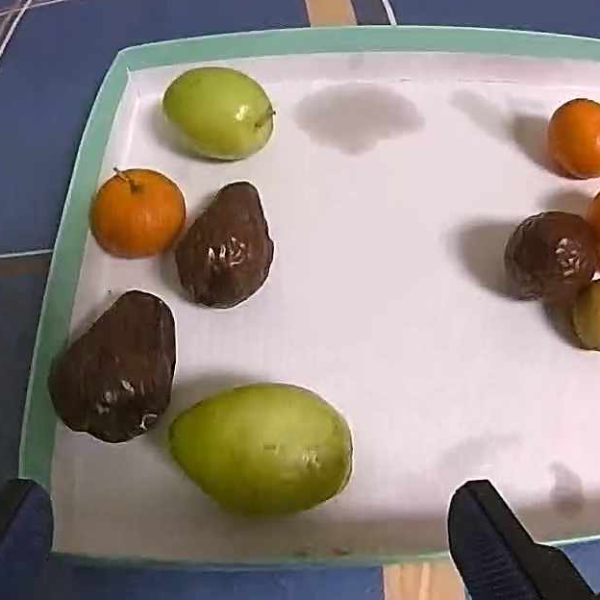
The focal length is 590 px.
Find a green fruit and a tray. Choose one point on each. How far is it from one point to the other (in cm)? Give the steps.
Green fruit: pixel (262, 448), depth ~ 15.6 cm
Tray: pixel (401, 165), depth ~ 24.1 cm
Gap in the image plane ~ 12.0 cm
Depth gap = 24.1 - 15.6 = 8.5 cm
Distance = sqrt(gap in the image plane**2 + depth gap**2) = sqrt(12.0**2 + 8.5**2) = 14.7 cm
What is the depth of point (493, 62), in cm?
25.7
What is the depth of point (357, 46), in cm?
25.8
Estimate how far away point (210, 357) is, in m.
0.21
